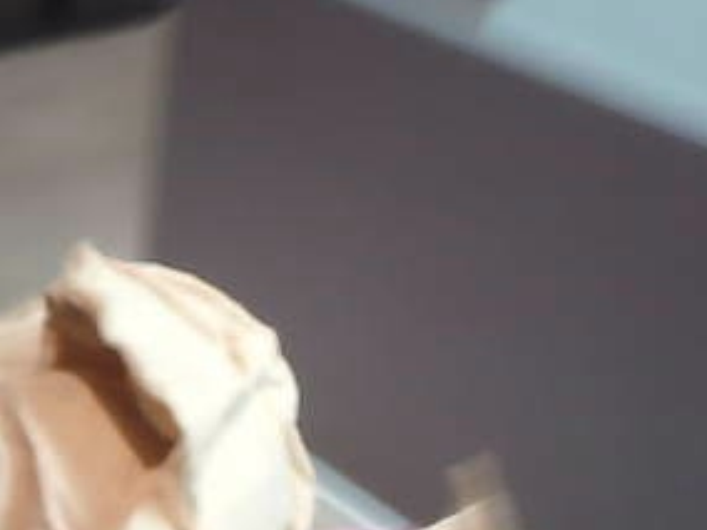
Input: What's the distance from my viewpoint to pixel (x=90, y=23)?
Output: 371.4 centimetres
Input: camera distance: pixel (x=628, y=18) less than pixel (x=533, y=376)?
Output: nope
Input: How far is it from pixel (x=90, y=23) over to pixel (x=566, y=128)?
Output: 334.8 centimetres
